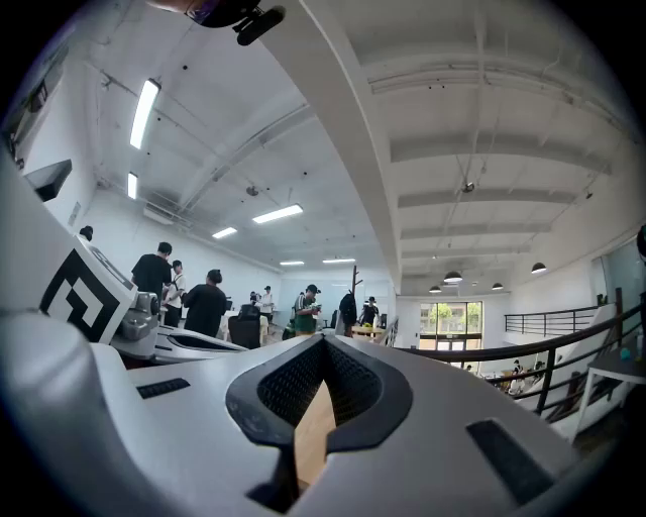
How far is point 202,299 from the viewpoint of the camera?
1674 mm

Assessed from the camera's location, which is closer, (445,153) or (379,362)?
(379,362)

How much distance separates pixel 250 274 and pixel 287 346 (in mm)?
6133

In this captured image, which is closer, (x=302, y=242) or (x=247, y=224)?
(x=247, y=224)

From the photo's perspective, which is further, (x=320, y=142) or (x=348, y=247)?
(x=348, y=247)

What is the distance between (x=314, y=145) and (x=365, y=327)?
391.9cm

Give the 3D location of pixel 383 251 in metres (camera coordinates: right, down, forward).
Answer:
(0.873, -0.112, 2.179)

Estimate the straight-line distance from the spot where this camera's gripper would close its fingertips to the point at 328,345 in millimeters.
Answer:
15

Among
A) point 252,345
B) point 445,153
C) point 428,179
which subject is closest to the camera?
point 252,345

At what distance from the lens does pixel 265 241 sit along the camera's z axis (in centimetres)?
586.2

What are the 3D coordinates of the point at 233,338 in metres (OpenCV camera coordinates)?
(-0.851, 0.744, 1.205)

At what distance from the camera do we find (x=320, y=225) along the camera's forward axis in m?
4.495

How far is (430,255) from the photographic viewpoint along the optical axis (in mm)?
4846

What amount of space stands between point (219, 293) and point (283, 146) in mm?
2475

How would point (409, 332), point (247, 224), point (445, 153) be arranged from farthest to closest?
1. point (409, 332)
2. point (247, 224)
3. point (445, 153)

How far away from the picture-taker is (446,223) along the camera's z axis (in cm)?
354.1

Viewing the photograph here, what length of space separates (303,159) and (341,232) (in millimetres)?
2787

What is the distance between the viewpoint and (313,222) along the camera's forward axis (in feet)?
14.307

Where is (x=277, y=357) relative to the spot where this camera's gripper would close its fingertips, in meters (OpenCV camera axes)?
(-0.018, -0.001, -0.036)

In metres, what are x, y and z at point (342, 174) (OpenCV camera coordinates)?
(0.344, -1.617, 2.647)

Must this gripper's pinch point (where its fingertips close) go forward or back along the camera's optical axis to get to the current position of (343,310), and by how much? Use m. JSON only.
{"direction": "forward", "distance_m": 1.213}

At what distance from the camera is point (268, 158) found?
232.2cm

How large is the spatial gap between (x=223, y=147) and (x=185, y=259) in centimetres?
371.0

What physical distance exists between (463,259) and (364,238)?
4276 millimetres

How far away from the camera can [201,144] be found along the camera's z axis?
1.751 meters

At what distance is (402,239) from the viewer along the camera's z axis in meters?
4.305

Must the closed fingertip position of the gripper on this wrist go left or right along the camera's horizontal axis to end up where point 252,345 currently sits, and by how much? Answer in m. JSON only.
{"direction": "left", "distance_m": 0.762}
